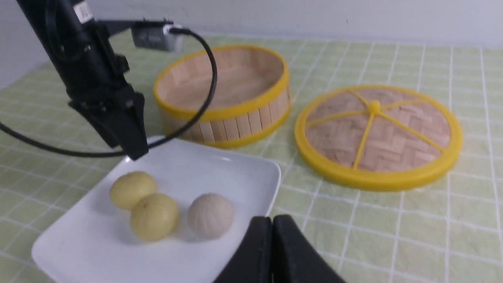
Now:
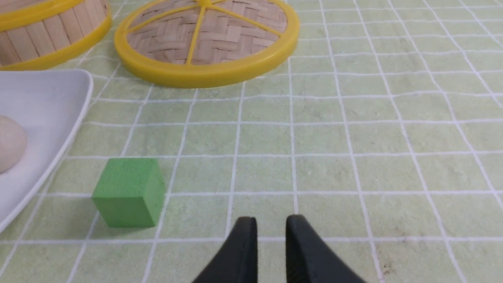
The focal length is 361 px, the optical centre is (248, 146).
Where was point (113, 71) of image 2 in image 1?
[292, 159]
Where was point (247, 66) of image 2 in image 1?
[408, 180]
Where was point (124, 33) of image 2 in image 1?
[303, 126]
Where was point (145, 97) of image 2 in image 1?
[316, 190]
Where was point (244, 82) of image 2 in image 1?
[402, 192]
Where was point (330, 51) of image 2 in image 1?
[493, 173]
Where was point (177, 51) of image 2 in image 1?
[345, 154]
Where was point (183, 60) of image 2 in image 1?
[350, 163]
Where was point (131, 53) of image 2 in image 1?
[308, 147]
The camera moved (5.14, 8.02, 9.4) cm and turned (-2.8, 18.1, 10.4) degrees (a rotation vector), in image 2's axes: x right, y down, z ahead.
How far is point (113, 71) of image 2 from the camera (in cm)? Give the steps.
In image 1: (292, 159)
Lens distortion: small
With the camera's turn undone = (292, 159) rotated by (2.8, -18.1, -10.4) degrees = (177, 144)
Parallax in y = 144 - 71 = 73 px
Pixels from centre = 144 - 146 = -2 px
Depth = (focal length × move down - pixels from centre × move ahead) / parallax = (361 × 8.02 - (-2) × 9.4) / 73 = (2895.22 - (-18.8)) / 73 = 2914.02 / 73 = 39.9 cm
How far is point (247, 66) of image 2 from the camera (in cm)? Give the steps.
In image 1: (408, 180)
Lens distortion: small
With the camera's turn undone = (408, 180) rotated by (2.8, -18.1, -10.4) degrees = (287, 143)
Parallax in y = 143 - 66 = 77 px
Pixels from centre = 143 - 146 = -3 px
Depth = (focal length × move down - pixels from centre × move ahead) / parallax = (361 × 8.02 - (-3) × 9.4) / 77 = (2895.22 - (-28.2)) / 77 = 2923.42 / 77 = 38.0 cm
